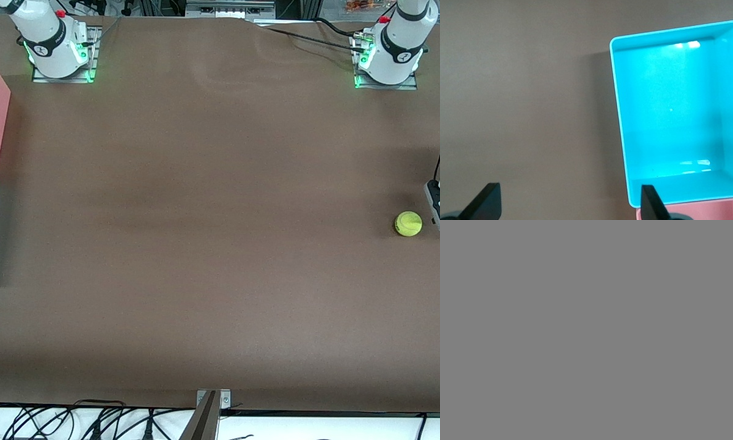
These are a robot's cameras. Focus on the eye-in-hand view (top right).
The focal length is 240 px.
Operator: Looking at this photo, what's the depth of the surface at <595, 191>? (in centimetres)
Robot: 56.2 cm from the camera.
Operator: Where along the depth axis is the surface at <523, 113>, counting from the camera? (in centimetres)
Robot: Maybe 54.9 cm.
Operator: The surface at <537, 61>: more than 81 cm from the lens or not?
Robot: Nope.
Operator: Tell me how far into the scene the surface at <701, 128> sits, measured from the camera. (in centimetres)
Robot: The surface at <701, 128> sits about 51.9 cm away.
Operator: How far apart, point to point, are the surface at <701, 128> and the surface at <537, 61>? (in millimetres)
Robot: Roughly 392 mm.
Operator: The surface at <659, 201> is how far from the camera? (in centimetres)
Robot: It's 12.7 cm away.
